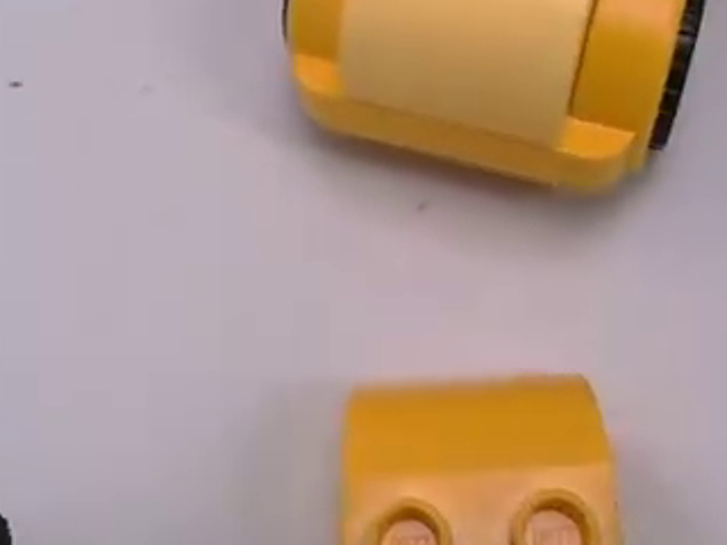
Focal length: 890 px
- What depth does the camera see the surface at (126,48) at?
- Around 15.9 cm.
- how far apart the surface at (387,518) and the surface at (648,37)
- 6.8 cm
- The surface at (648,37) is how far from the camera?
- I'd say 11.1 cm.
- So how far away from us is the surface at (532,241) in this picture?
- It's roughly 13.7 cm from the lens.
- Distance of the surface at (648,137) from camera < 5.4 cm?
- No.
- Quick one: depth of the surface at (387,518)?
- It's roughly 10.1 cm from the lens.
